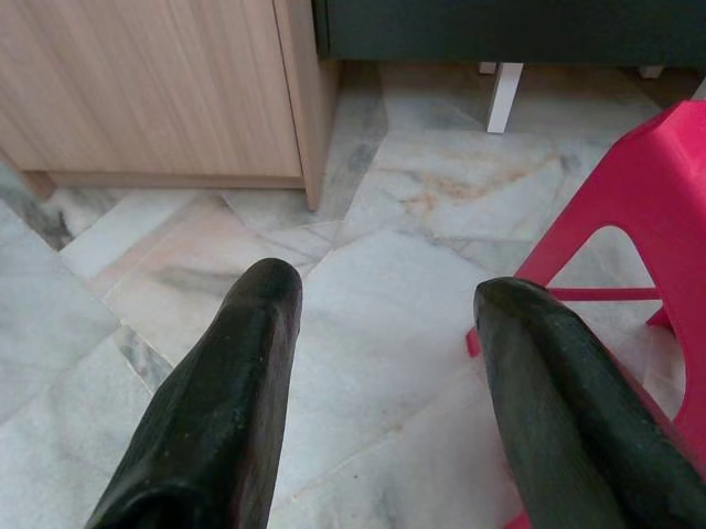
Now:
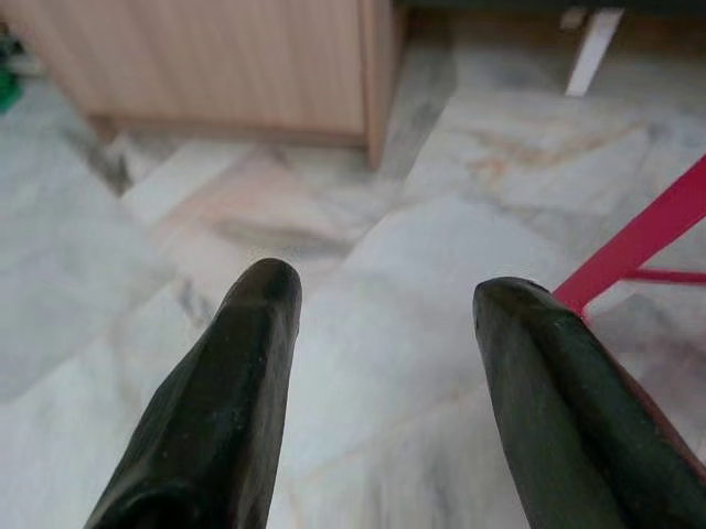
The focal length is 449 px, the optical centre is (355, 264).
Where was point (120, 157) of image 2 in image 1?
[59, 211]
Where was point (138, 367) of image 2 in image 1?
[80, 424]
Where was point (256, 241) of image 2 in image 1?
[201, 287]
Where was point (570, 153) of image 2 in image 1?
[495, 186]
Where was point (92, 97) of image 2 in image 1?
[26, 154]
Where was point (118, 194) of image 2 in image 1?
[57, 248]
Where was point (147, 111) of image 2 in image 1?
[85, 165]
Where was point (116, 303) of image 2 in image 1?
[56, 360]
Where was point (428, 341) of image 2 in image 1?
[372, 372]
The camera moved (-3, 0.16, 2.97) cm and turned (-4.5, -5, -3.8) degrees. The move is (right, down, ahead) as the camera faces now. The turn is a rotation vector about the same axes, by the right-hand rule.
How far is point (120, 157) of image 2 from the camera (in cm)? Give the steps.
In image 1: (59, 211)
Lens distortion: small
With the camera's turn undone = (59, 211) rotated by (4.5, 5, 3.8) degrees = (114, 161)
Disparity in x = 114 - 120 = -6 px, too small to triangulate
Depth by eye: about 89.7 cm
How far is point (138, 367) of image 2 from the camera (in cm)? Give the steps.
In image 1: (80, 424)
Lens distortion: small
With the camera's turn undone = (80, 424) rotated by (4.5, 5, 3.8) degrees = (129, 363)
Disparity in x = 129 - 138 = -9 px, too small to triangulate
Depth by eye: about 66.8 cm
